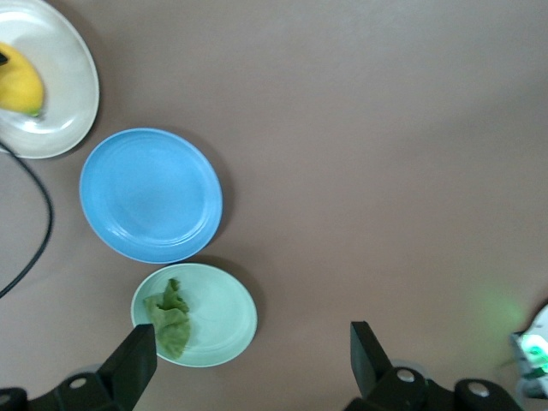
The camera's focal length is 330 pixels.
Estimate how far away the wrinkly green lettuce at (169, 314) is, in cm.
54.6
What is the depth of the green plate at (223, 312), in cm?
54.7
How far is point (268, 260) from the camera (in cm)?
51.5
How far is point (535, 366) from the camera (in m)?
0.565
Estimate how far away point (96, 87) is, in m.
0.421
